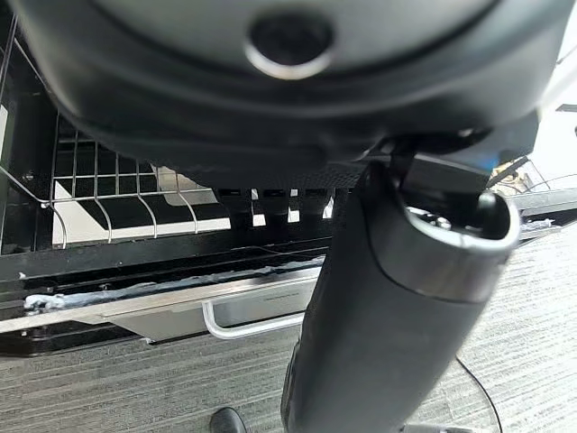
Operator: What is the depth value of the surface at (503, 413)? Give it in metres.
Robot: About 0.741 m
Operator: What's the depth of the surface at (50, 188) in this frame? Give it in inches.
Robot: About 10.6 in
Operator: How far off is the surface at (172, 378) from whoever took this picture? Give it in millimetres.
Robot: About 623 mm
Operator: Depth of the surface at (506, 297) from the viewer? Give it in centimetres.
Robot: About 87.0 cm
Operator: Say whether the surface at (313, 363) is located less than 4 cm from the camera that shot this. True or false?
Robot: False
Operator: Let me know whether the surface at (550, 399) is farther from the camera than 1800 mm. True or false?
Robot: False
